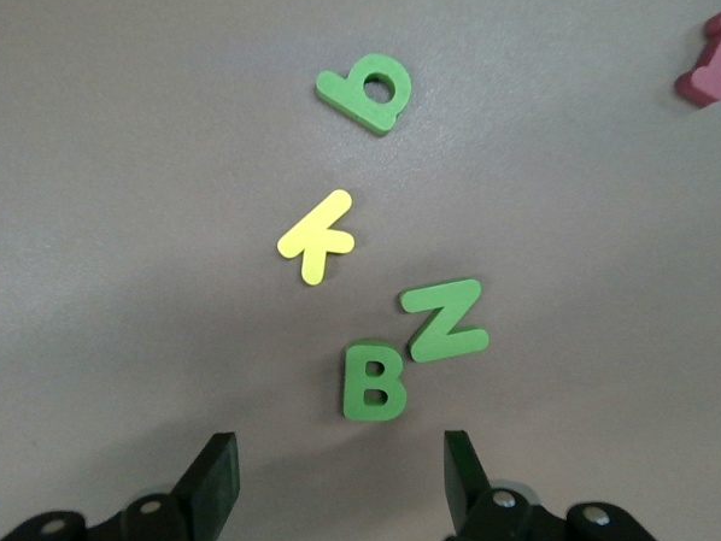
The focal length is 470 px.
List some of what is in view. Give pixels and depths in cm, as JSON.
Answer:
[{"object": "red letter", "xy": [711, 58], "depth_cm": 17.2}]

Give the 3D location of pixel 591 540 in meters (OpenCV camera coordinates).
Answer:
(0.047, 0.055, 0.092)

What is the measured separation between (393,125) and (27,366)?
0.169 metres

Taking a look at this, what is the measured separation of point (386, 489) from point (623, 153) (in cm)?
16.8

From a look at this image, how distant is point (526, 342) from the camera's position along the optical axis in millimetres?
190

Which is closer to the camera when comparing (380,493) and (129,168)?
(129,168)

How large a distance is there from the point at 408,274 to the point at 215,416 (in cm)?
9.6

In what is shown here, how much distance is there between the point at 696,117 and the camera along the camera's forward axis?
0.597 feet

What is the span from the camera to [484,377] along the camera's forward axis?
7.52 inches

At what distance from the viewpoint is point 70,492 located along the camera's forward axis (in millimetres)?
189

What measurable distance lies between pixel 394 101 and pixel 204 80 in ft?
0.230

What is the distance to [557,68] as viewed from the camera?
17.7cm

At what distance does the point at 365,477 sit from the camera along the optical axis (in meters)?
0.194

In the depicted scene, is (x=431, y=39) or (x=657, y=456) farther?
(x=657, y=456)

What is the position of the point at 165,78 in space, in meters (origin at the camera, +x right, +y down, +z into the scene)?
(-0.071, -0.070, 0.172)

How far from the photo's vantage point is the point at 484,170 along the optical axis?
0.593 ft

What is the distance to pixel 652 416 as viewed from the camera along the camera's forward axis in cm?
19.6
